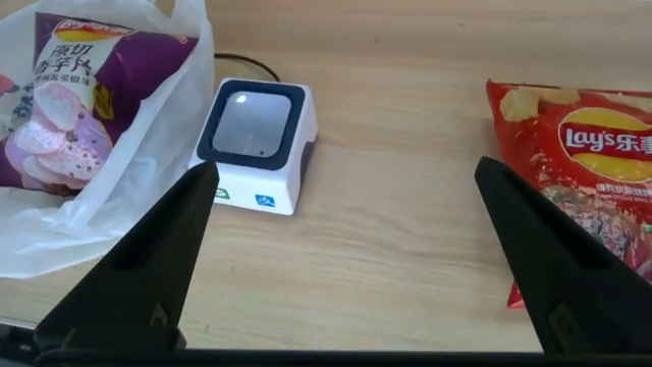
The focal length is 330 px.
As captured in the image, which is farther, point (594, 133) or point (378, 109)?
point (378, 109)

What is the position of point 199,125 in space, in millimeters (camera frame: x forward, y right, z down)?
(320, -119, -56)

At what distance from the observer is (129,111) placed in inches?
13.08

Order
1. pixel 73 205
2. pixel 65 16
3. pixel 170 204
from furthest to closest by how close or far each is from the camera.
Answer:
pixel 65 16, pixel 73 205, pixel 170 204

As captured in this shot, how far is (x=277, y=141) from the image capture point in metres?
0.29

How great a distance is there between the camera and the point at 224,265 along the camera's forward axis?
11.88 inches

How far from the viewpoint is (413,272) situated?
288mm

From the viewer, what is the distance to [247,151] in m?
0.29

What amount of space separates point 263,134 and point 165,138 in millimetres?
85

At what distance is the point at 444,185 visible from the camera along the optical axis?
0.33m

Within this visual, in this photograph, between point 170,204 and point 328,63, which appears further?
point 328,63

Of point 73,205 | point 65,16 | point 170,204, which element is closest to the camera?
point 170,204

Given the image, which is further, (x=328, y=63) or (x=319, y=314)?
(x=328, y=63)

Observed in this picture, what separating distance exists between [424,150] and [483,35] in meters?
0.21

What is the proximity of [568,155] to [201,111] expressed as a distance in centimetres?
32.7

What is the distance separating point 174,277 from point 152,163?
0.23 m

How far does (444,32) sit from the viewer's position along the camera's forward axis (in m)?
0.44

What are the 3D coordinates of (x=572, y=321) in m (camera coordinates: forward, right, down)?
(0.074, 0.055, 0.031)

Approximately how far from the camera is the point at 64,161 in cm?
28.0

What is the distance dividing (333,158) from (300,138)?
6.7 centimetres

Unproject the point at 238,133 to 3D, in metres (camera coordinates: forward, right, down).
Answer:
(0.300, -0.076, -0.046)

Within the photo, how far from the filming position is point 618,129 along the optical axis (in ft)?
0.93

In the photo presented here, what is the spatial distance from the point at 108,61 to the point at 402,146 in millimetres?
291
